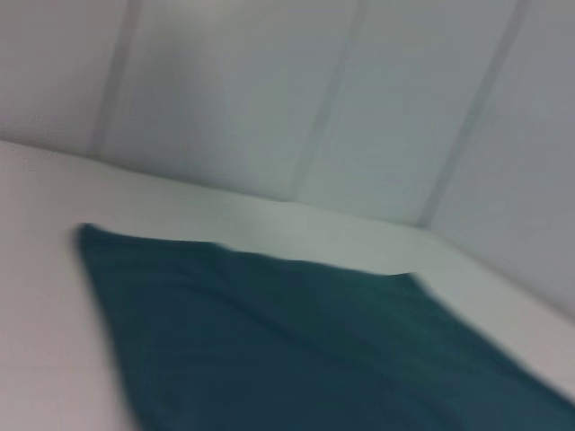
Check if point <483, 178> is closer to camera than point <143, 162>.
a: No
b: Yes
a
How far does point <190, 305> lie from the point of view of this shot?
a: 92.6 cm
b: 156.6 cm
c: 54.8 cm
c
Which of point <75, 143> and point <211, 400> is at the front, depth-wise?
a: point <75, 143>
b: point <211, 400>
b
